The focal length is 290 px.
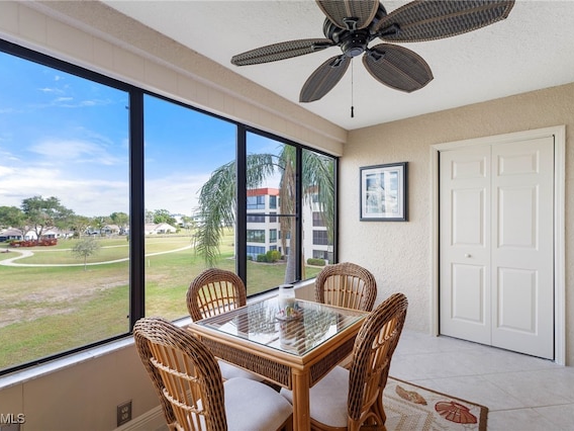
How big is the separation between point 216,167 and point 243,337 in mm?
1597

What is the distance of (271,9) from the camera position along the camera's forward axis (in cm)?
166

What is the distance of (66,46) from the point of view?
4.92ft

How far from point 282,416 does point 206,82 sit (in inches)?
87.6

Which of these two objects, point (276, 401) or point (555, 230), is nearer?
point (276, 401)

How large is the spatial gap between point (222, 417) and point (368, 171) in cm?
334

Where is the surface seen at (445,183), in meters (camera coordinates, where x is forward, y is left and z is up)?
(3.35, -1.81, 0.37)

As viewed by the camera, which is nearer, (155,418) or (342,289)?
(155,418)

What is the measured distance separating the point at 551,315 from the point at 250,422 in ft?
10.1

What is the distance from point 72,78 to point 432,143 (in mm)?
3410

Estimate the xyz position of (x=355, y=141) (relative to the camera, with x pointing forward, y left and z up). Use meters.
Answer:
(3.94, -0.92, 1.01)

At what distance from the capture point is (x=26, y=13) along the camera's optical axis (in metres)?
1.38

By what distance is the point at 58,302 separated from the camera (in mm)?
1595

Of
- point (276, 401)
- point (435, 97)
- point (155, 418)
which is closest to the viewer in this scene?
point (276, 401)

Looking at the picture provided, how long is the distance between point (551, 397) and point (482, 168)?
2.08 metres

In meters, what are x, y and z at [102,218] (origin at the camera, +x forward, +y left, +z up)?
(1.78, 1.17, -0.02)

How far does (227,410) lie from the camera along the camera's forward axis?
51.8 inches

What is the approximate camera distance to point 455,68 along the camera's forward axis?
236 cm

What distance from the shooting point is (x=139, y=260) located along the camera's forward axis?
6.27 feet

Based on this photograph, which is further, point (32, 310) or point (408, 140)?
point (408, 140)

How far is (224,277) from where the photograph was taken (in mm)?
2093

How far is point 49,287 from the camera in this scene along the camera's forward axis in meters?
1.57

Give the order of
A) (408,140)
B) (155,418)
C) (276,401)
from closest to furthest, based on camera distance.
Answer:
(276,401) < (155,418) < (408,140)
